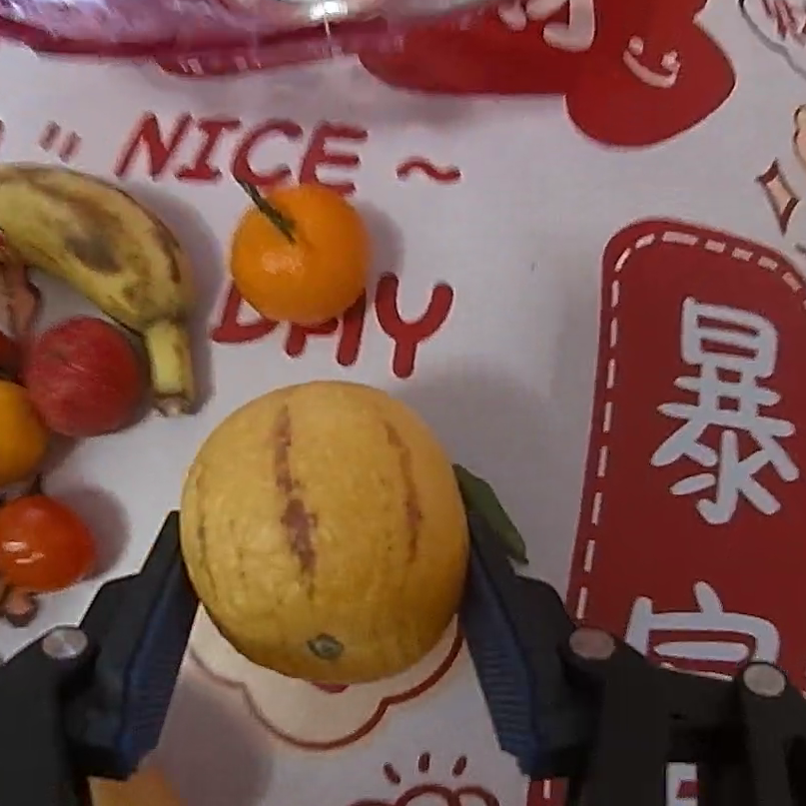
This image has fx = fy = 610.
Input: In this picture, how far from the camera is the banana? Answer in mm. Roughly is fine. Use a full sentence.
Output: Looking through the camera, the banana is about 164 mm away.
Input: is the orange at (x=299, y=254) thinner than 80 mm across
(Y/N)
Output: Y
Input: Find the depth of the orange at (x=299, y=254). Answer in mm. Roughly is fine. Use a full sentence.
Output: Measured from the camera, the orange at (x=299, y=254) is 152 mm away.
